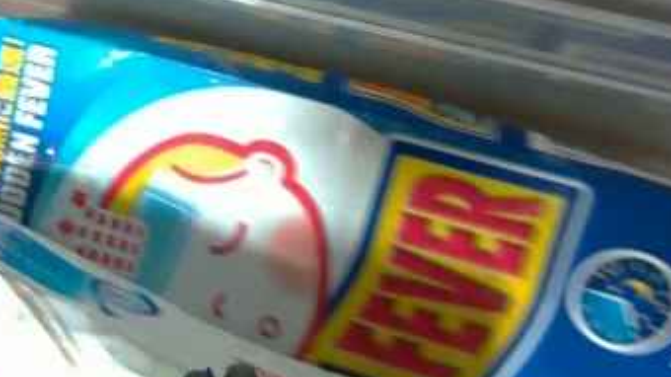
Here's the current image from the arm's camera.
Along the camera's viewing axis, the spot at pixel (20, 277) is 4.7 inches out.
Along the camera's viewing axis, the spot at pixel (630, 364) is 5.6 inches out.
Along the camera's viewing axis, the spot at pixel (164, 320) is 5.2 inches out.
Along the camera's viewing axis, the spot at pixel (62, 245) is 5.5 inches out.
Along the camera's viewing axis, the spot at pixel (447, 156) is 5.6 inches out.
Along the camera's viewing axis, the spot at pixel (259, 251) is 5.6 inches out.
